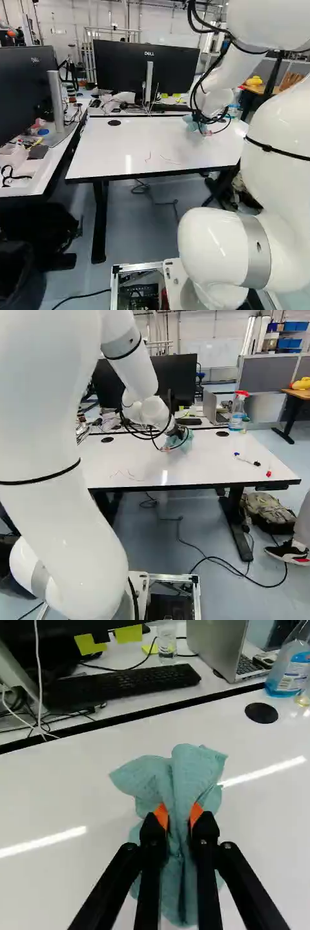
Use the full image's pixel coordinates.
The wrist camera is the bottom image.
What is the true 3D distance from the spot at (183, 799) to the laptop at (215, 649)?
56.1 cm.

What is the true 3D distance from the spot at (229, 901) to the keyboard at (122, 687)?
53.8 cm.

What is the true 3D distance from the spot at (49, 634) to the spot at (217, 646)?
44.5 cm.

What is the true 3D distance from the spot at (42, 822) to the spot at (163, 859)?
29.2 cm.

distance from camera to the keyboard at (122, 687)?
46.0 cm.

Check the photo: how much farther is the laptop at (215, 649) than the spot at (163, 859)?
36.1 cm.

